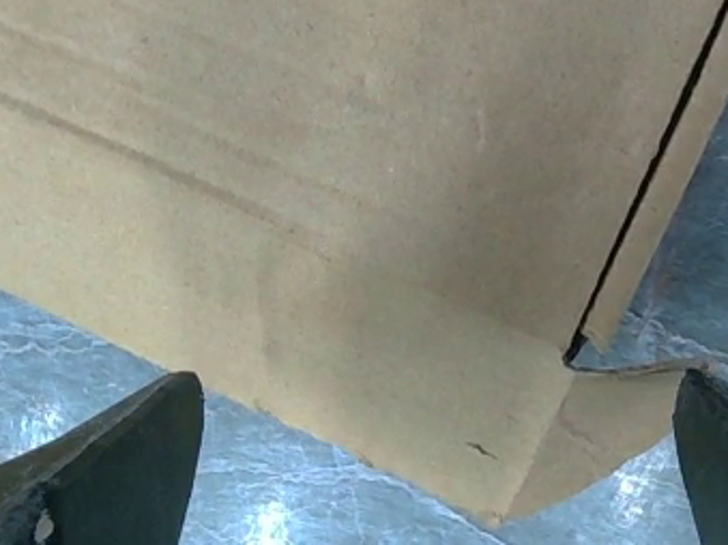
**From where this photo was taken, how far away is point 260,56, in centimetres?**
Approximately 14.6 cm.

**Need depth of point 3,451 from the camera. (Unit: centimetres)**
Approximately 26.5 cm.

**Which object has the greater depth, point 185,269 or point 443,69?**
Point 185,269.

**I want to know how far point 260,56 is from point 683,533. (Unit: centimetres)**
Approximately 14.7 cm.

**How far off is the box at 260,59 from point 443,69, in centimetres?**
Approximately 3.2 cm.

**Quick one: depth of the box at 260,59, in centimetres?**
Approximately 14.6 cm.

**Not the pixel distance, the real one: how far is point 583,59 from point 185,269, in centimetres?**
Approximately 8.5 cm.

**In terms of distance from the camera, does point 683,533 exceed point 559,447? (yes/no)**
Yes.

